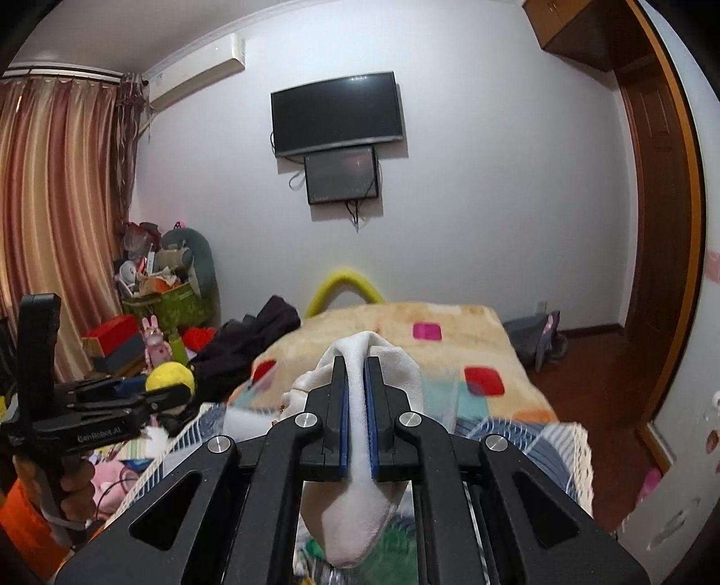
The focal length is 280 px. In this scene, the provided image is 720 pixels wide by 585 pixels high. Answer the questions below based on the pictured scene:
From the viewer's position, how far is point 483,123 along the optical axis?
1.220 meters

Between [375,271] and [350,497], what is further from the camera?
[375,271]

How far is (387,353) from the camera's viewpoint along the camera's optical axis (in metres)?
0.125

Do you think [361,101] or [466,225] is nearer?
[361,101]

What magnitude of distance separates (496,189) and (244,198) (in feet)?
4.974

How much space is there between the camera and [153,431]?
24.04 inches

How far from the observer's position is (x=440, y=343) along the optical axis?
73.3 cm

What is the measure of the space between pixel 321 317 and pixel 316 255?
2.516 ft

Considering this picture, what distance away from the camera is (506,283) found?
1.519 metres

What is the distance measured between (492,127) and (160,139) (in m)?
2.316

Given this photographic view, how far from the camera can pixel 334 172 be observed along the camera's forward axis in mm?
1392

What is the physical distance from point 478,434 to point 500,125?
5.398ft

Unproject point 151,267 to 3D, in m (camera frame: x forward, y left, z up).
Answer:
(1.506, 1.344, 0.215)

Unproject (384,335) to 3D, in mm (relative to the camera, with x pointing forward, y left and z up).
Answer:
(786, -91, -103)

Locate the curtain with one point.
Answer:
(59,225)

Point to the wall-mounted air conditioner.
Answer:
(198, 68)

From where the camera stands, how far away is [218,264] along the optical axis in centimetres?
175.6

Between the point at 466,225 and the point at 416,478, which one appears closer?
the point at 416,478

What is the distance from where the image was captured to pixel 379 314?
2.956ft
